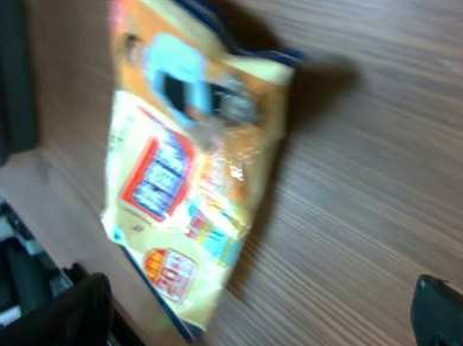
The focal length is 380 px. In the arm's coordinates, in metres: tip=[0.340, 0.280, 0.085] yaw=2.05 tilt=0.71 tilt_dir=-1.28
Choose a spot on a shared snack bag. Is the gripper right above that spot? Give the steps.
Shared snack bag: at (196, 131)
Where the gripper would land: (405, 183)
Offset right in the image ≈ -0.094 m
Offset up in the image ≈ 0.014 m
Image right, in the arm's axes = (cos(yaw), sin(yaw)) = (cos(2.05), sin(2.05)) = (-0.461, 0.887)
Image up, in the arm's axes = (-sin(yaw), cos(yaw)) = (-0.887, -0.461)
Move = offset right · image right + offset up · image up = -0.094 · (-0.461, 0.887) + 0.014 · (-0.887, -0.461) = (0.031, -0.090) m
Goal = tip + move = (0.340, 0.280) + (0.031, -0.090) = (0.371, 0.190) m
Distance to move = √(0.031² + (-0.090)²) = 0.095 m
Lined up (within 0.02 m)? 0.095 ≥ 0.02, so no
